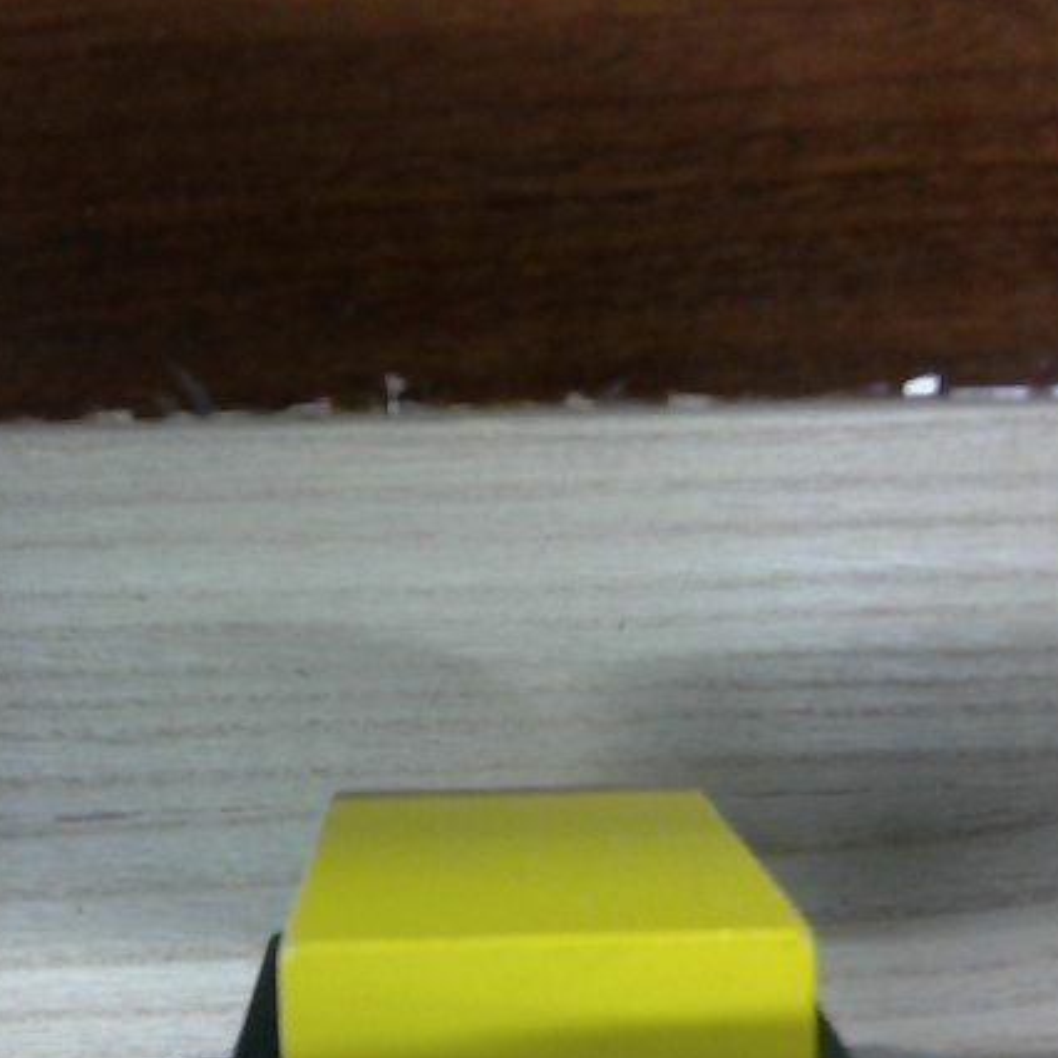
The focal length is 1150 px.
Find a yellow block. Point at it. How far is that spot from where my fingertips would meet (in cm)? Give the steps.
Where the fingertips would meet: at (515, 991), depth ≈ 16.0 cm
Yellow block: at (532, 982), depth ≈ 10.9 cm
Forward = object depth − fingertip depth = 10.9 − 16.0 = -5.1 cm
Right of the fingertips ≈ -0.2 cm
Down from the fingertips ≈ -1.9 cm
Distance = √(forward² + right² + down²) = √((-5.1)² + (-0.2)² + (-1.9)²) = 5.4 cm
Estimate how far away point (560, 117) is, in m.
0.11
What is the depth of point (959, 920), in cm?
20.8
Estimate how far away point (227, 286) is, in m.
0.12
